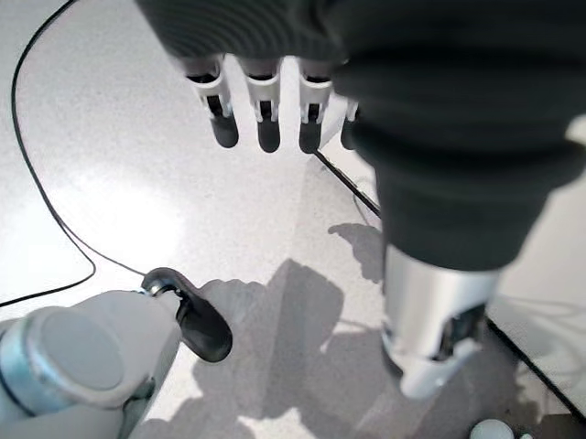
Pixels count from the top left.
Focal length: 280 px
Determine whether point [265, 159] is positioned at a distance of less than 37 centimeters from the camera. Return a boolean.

False

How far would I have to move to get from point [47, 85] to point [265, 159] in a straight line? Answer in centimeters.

About 39.9 centimeters

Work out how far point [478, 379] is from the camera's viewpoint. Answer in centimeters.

About 54.3 centimeters

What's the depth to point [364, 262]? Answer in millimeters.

About 548 millimeters

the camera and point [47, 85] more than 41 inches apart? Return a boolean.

False

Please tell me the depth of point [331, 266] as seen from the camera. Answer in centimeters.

About 53.8 centimeters

